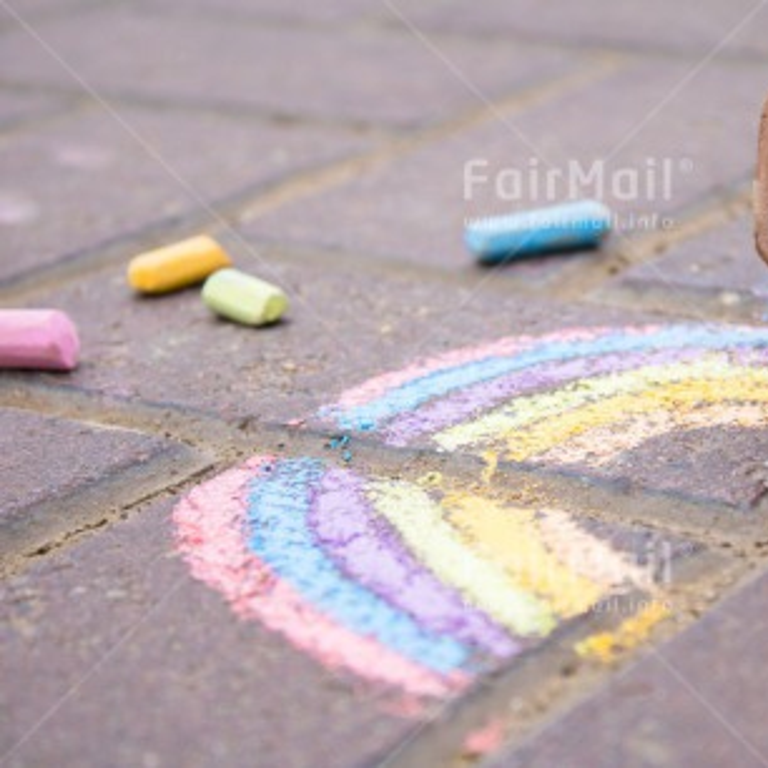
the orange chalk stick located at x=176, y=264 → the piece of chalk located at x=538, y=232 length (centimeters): 11.1
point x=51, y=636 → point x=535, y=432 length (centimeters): 13.6
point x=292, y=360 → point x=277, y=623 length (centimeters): 14.9
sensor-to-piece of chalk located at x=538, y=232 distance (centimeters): 71.7
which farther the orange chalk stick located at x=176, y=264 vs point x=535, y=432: orange chalk stick located at x=176, y=264
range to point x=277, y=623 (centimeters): 50.7
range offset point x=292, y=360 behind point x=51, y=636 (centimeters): 13.5
